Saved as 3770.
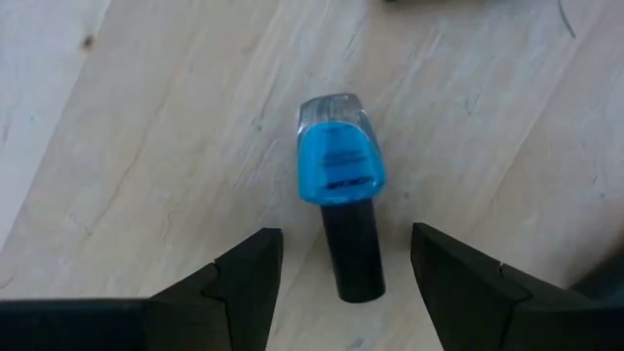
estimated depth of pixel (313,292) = 11.1 cm
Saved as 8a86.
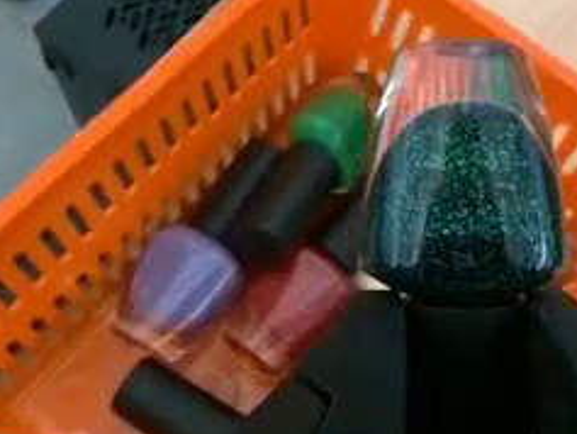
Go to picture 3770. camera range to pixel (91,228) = 10.6 cm
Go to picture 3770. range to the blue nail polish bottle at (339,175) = 8.8 cm
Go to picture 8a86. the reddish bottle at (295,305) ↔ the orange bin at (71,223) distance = 5.3 cm
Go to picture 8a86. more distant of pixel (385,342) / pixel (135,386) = pixel (135,386)
